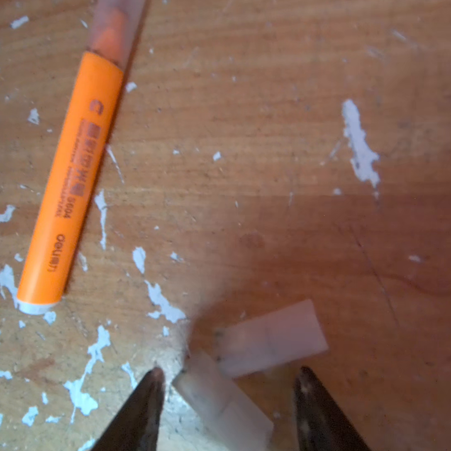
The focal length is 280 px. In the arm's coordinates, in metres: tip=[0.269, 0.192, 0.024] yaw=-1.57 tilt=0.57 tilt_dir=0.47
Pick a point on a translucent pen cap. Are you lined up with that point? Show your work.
Translucent pen cap: pixel (118, 2)
Going straight down, the gripper lands at: (232, 369)
Offset right in the picture ≈ -0.040 m
Offset up in the picture ≈ 0.129 m
Picture right, in the arm's axes = (cos(yaw), sin(yaw)) = (cos(-1.57), sin(-1.57)) = (0.001, -1.000)
Picture up, in the arm's axes = (-sin(yaw), cos(yaw)) = (1.000, 0.001)
Move = offset right × picture right + offset up × picture up = -0.040 × (0.001, -1.000) + 0.129 × (1.000, 0.001) = (0.129, 0.040) m
Target = tip + move = (0.269, 0.192) + (0.129, 0.040) = (0.398, 0.232) m
Length of the move = √(0.129² + 0.040²) = 0.135 m
Lined up (within 0.02 m)? 0.135 ≥ 0.02, so no
